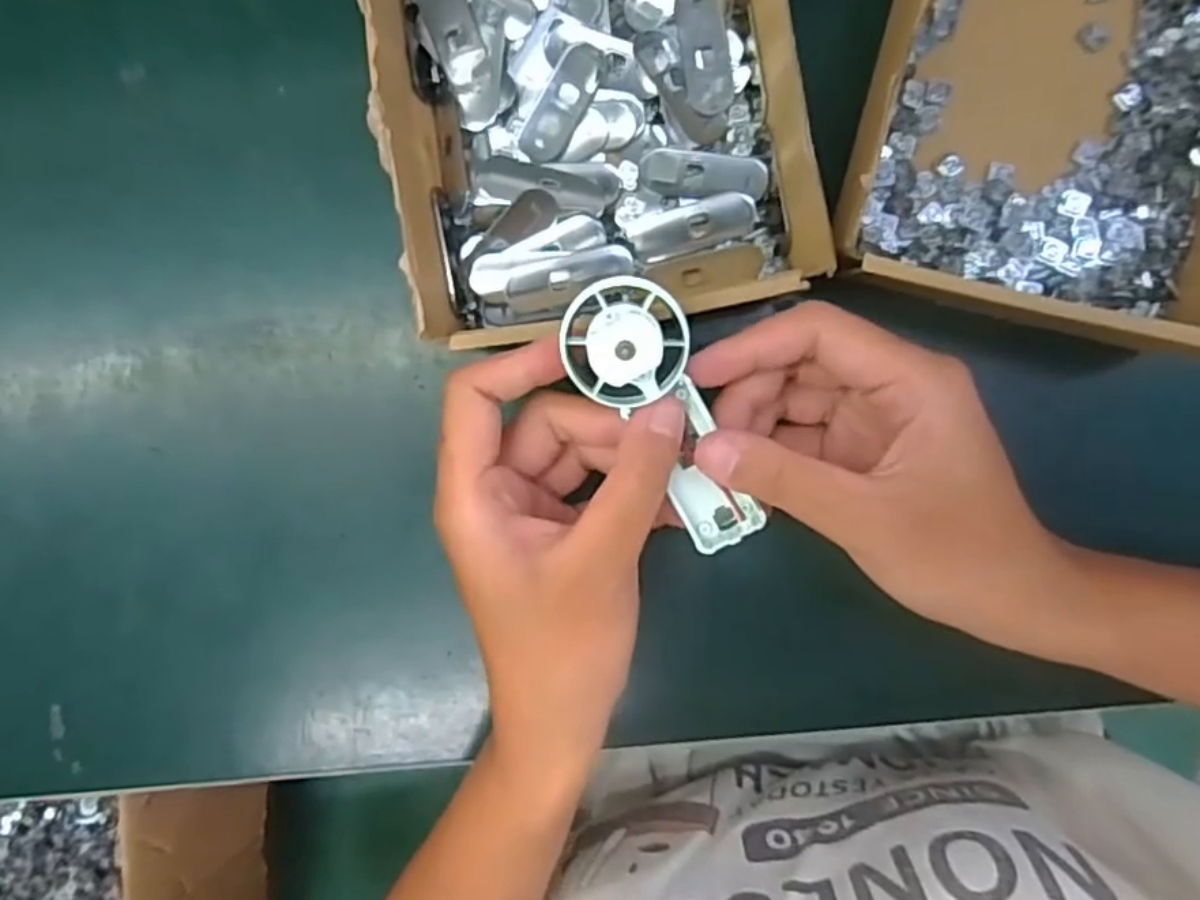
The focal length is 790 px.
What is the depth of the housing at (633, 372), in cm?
24.7
